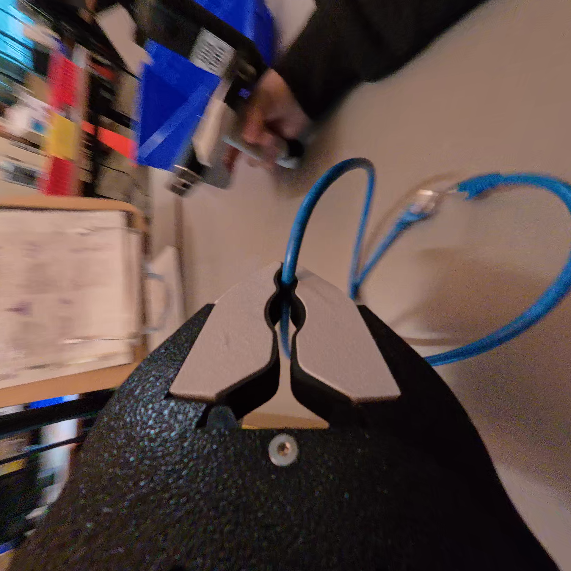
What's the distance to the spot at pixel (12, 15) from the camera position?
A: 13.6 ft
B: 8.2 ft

A

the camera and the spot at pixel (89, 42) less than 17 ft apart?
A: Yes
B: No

A

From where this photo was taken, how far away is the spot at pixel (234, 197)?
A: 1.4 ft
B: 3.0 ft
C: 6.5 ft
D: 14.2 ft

A

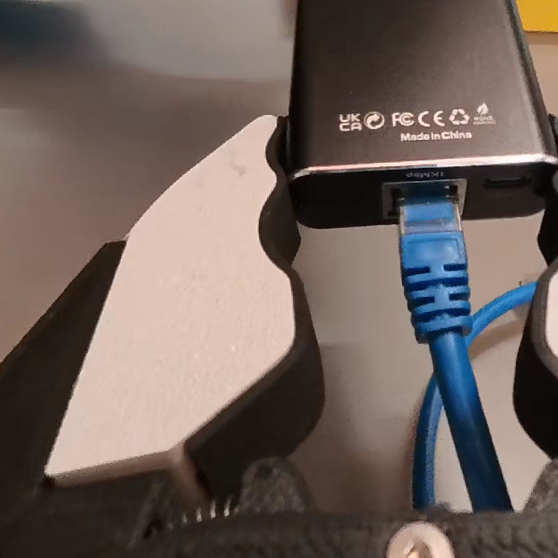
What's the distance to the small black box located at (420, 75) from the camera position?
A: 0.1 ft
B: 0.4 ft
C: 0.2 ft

B

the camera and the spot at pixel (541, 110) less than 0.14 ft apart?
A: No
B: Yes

A

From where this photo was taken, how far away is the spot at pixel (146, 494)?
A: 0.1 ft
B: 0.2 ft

B

